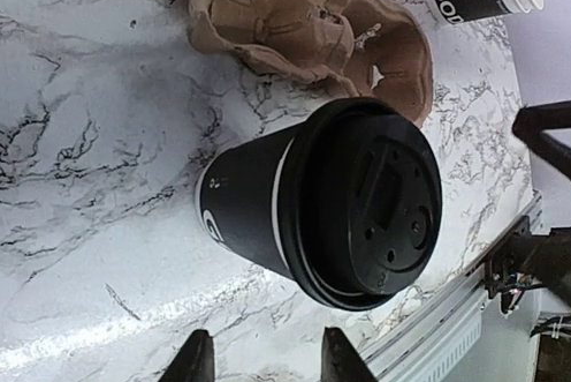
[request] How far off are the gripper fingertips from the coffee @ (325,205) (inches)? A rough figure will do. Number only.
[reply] 2
